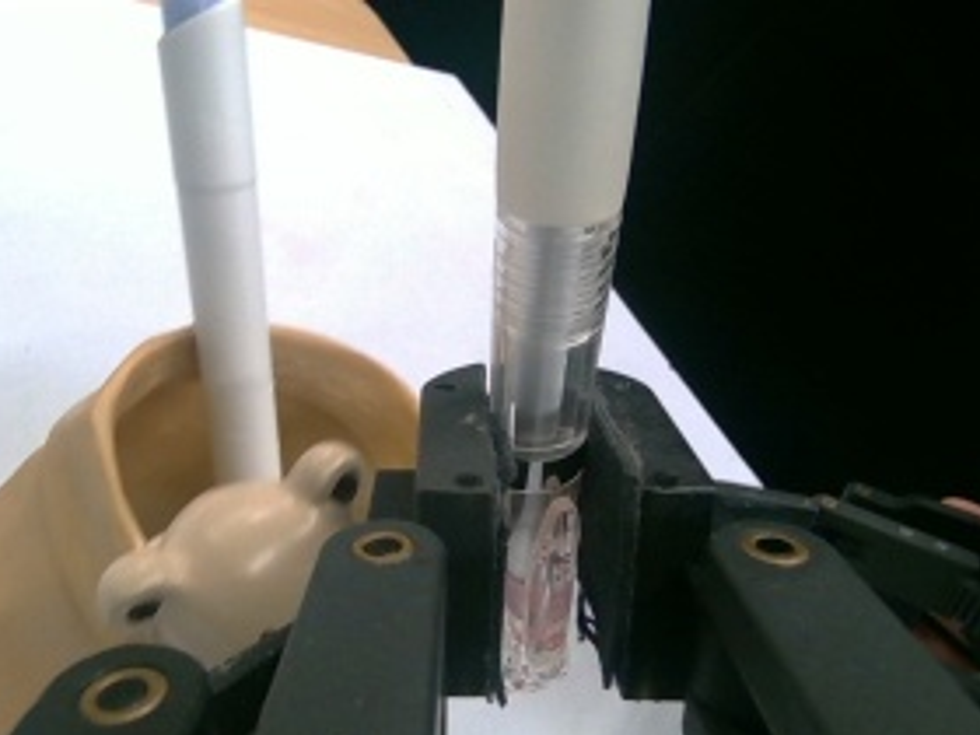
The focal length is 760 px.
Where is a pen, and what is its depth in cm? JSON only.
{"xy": [201, 47], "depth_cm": 10.6}
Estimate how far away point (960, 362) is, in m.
0.905
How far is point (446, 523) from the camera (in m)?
0.079
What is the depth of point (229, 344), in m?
0.128
